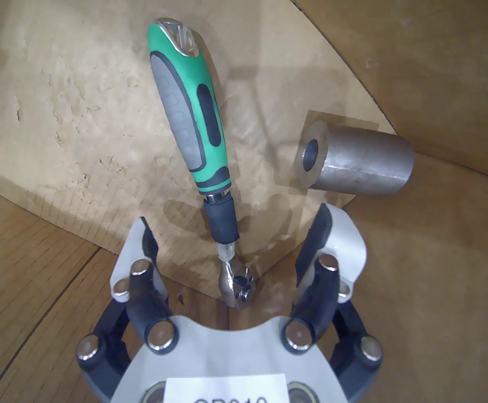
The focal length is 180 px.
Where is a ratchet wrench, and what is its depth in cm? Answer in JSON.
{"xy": [190, 114], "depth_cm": 8.9}
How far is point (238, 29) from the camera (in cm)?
9.3
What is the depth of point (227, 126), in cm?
11.8
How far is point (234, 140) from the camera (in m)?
0.122
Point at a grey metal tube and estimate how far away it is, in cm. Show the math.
Location: (358, 165)
Opposite edges: (297, 150), (411, 174)
Apparent span = √((411 − 297)² + (174 − 150)²) = 116 px
Real span ≈ 6.6 cm
Depth = focal length × real span / apparent span = 180 × 6.6 / 116 = 10.2 cm
